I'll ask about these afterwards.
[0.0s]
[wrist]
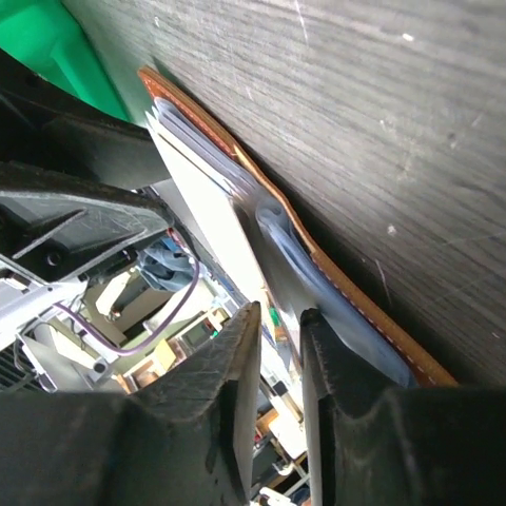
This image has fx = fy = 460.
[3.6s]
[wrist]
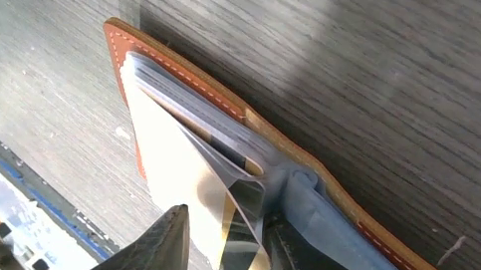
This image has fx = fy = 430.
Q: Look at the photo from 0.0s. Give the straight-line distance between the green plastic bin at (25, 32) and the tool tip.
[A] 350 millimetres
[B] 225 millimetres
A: [B] 225 millimetres
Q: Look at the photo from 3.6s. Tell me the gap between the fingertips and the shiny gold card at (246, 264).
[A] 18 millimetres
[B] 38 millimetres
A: [A] 18 millimetres
